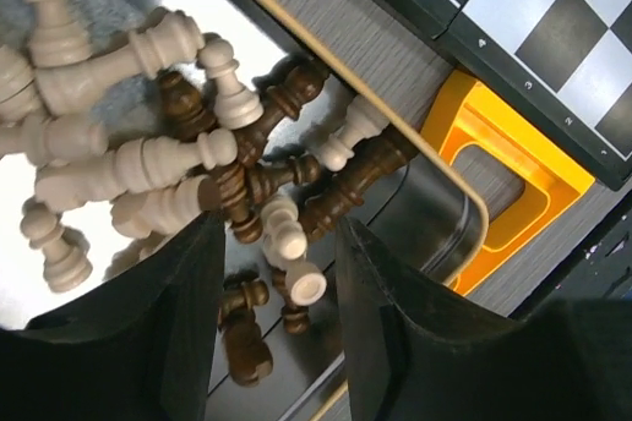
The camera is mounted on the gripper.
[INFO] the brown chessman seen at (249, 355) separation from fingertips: 7.2 cm
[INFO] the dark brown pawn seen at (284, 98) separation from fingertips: 4.7 cm
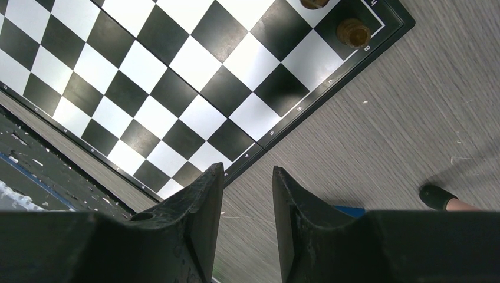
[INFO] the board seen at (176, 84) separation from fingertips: 10.8 cm
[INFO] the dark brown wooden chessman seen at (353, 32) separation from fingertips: 10.1 cm
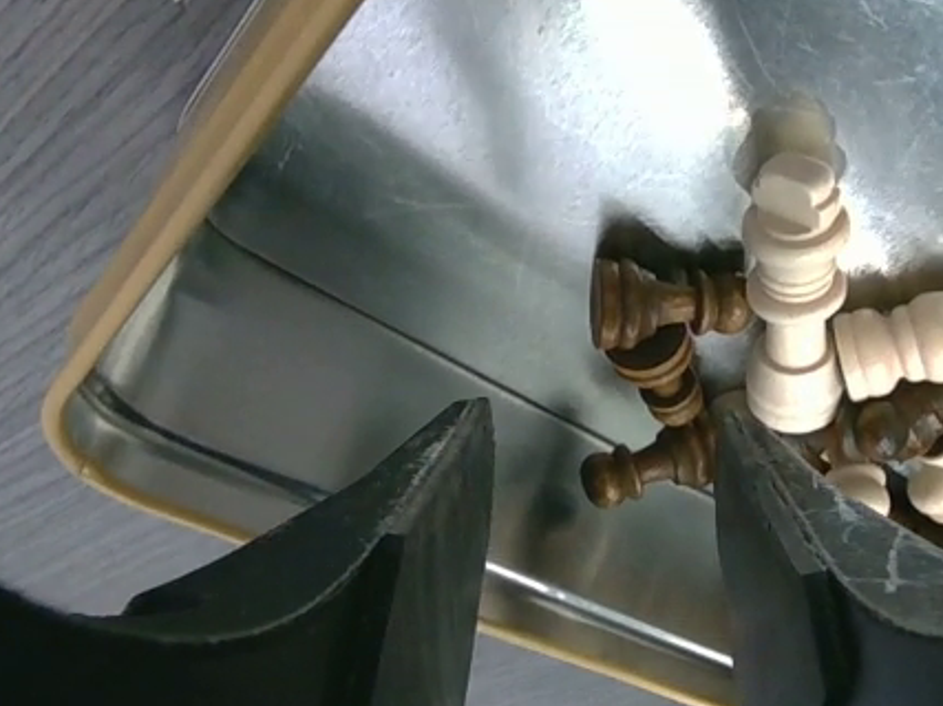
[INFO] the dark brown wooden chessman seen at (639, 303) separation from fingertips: 2.3 cm
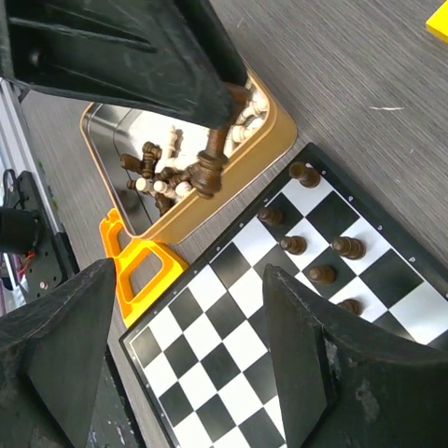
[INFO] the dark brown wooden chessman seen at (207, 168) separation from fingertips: 4.4 cm
